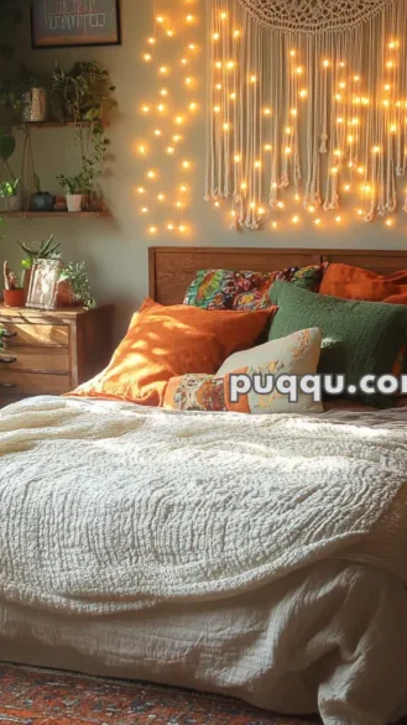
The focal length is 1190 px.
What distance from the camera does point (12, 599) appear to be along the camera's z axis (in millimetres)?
3073

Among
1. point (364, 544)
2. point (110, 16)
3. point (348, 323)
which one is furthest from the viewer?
point (110, 16)

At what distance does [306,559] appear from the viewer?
2.73 meters

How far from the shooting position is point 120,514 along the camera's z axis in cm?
298

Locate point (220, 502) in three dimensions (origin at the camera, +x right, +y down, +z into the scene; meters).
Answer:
(0.04, 0.34, 2.92)

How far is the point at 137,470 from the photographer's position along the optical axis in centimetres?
315

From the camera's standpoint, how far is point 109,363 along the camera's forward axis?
4.83 m

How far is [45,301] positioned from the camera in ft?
16.0

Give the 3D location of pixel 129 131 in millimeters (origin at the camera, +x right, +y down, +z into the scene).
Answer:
(-309, -962, 4931)

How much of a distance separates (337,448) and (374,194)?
1599mm

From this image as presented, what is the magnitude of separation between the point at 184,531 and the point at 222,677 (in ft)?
1.20

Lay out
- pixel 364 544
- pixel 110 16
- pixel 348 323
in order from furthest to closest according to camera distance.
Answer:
pixel 110 16 > pixel 348 323 > pixel 364 544

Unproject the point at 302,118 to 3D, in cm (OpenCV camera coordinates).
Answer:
(39, -96, 467)

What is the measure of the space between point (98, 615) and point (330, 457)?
2.47 ft

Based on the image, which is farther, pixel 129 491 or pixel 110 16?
pixel 110 16

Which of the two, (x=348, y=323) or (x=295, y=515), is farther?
(x=348, y=323)

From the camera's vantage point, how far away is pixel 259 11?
4648 mm

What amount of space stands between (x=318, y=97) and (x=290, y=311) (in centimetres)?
95

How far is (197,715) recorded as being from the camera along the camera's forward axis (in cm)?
293

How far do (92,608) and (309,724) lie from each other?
0.60 metres

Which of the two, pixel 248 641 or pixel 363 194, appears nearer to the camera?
pixel 248 641

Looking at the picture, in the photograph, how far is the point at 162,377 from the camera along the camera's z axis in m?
4.16

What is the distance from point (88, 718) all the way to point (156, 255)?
2433 mm
